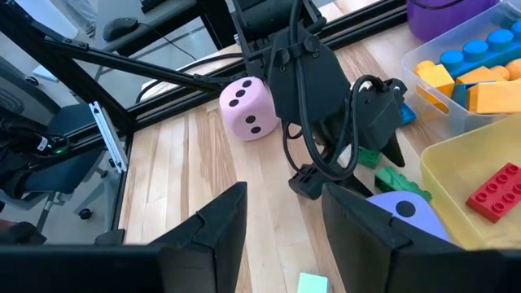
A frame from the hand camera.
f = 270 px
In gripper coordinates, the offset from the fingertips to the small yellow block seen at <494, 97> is 22.7 cm to the right, 1.0 cm up and 17.4 cm forward.
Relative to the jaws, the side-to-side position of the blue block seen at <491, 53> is 29.9 cm to the right.
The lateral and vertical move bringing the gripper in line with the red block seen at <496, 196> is 24.4 cm to the right and 9.4 cm down.
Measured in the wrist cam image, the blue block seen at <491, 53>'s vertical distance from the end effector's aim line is 5.1 cm up.
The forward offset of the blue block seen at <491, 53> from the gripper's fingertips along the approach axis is 28.3 cm.
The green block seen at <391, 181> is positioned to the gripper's right.
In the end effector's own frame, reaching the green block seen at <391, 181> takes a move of 14.7 cm to the right, 9.5 cm down and 19.0 cm forward.
